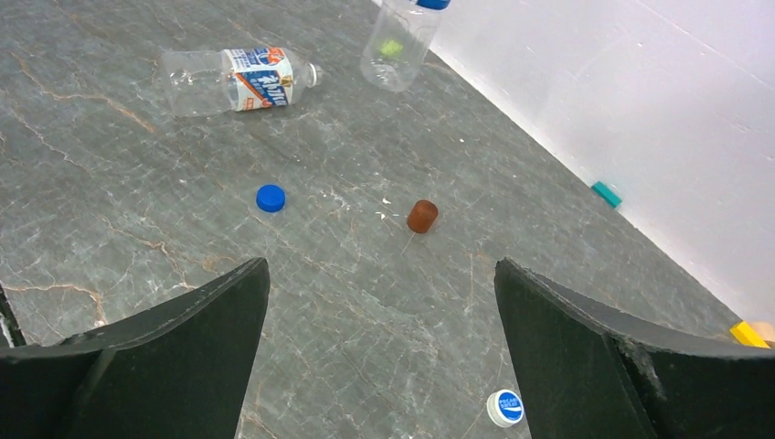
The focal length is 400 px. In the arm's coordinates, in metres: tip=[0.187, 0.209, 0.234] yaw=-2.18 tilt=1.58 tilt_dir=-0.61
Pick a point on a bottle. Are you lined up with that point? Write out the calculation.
Bottle: pixel (238, 80)
Going straight down, the gripper lands at: (298, 414)
Gap right in the picture ~ -0.126 m
Gap up in the picture ~ 0.335 m
Picture right, in the arm's axes = (cos(yaw), sin(yaw)) = (cos(-2.18), sin(-2.18)) = (-0.572, -0.820)
Picture up, in the arm's axes = (-sin(yaw), cos(yaw)) = (0.820, -0.572)
Move = gap right * picture right + gap up * picture up = -0.126 * (-0.572, -0.820) + 0.335 * (0.820, -0.572) = (0.347, -0.088) m
Goal = tip + move = (0.187, 0.209) + (0.347, -0.088) = (0.534, 0.121) m
Length of the move = sqrt(0.347**2 + (-0.088)**2) = 0.358 m
Lined up (within 0.02 m)? 0.358 >= 0.02, so no
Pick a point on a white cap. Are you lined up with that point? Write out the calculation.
White cap: pixel (504, 402)
Going straight down, the gripper lands at: (298, 414)
Gap right in the picture ~ 0.182 m
Gap up in the picture ~ 0.019 m
Picture right, in the arm's axes = (cos(yaw), sin(yaw)) = (cos(-2.18), sin(-2.18)) = (-0.572, -0.820)
Picture up, in the arm's axes = (-sin(yaw), cos(yaw)) = (0.820, -0.572)
Move = gap right * picture right + gap up * picture up = 0.182 * (-0.572, -0.820) + 0.019 * (0.820, -0.572) = (-0.089, -0.160) m
Goal = tip + move = (0.187, 0.209) + (-0.089, -0.160) = (0.098, 0.049) m
Length of the move = sqrt((-0.089)**2 + (-0.160)**2) = 0.183 m
Lined up (within 0.02 m)? 0.183 >= 0.02, so no
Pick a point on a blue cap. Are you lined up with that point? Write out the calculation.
Blue cap: pixel (270, 197)
Going straight down, the gripper lands at: (298, 414)
Gap right in the picture ~ -0.062 m
Gap up in the picture ~ 0.206 m
Picture right, in the arm's axes = (cos(yaw), sin(yaw)) = (cos(-2.18), sin(-2.18)) = (-0.572, -0.820)
Picture up, in the arm's axes = (-sin(yaw), cos(yaw)) = (0.820, -0.572)
Move = gap right * picture right + gap up * picture up = -0.062 * (-0.572, -0.820) + 0.206 * (0.820, -0.572) = (0.204, -0.067) m
Goal = tip + move = (0.187, 0.209) + (0.204, -0.067) = (0.391, 0.142) m
Length of the move = sqrt(0.204**2 + (-0.067)**2) = 0.215 m
Lined up (within 0.02 m)? 0.215 >= 0.02, so no
